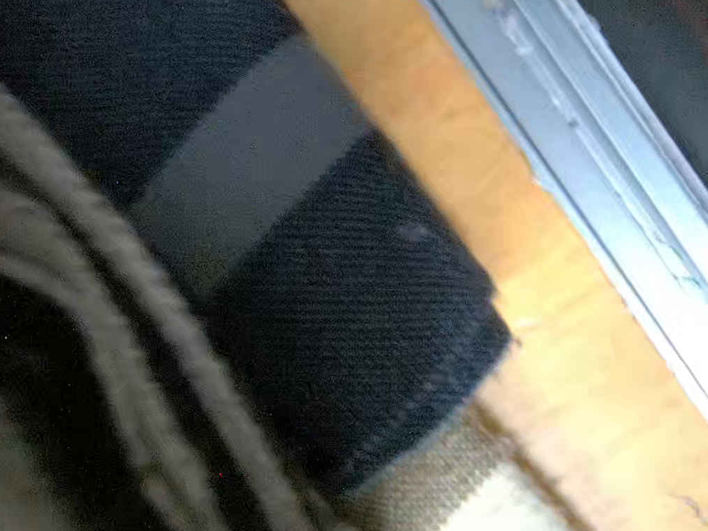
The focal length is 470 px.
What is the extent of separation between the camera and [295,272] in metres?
0.12

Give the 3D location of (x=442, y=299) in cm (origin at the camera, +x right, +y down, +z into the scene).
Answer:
(1.9, 0.8, 12.1)

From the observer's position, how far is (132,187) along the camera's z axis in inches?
4.35

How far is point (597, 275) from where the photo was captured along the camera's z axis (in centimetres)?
16.1

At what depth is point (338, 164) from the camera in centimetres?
11.8

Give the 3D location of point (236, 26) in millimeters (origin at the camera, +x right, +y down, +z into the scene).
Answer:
(-29, -54, 116)

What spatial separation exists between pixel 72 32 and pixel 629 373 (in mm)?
181

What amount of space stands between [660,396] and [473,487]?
0.06 m

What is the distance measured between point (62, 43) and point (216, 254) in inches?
2.50

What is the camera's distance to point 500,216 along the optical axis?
15.8cm

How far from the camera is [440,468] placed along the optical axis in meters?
0.14

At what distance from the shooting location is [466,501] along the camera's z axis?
142 mm

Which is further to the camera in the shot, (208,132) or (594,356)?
(594,356)

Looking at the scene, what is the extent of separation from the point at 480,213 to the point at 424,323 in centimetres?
5.2

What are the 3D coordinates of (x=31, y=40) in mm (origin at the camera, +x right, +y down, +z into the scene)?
(-81, -54, 107)

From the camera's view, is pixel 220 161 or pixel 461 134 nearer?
pixel 220 161

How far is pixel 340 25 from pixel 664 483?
0.535 ft

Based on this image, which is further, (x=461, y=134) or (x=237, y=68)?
(x=461, y=134)

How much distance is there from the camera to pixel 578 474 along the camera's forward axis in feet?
0.55

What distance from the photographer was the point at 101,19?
0.11 meters
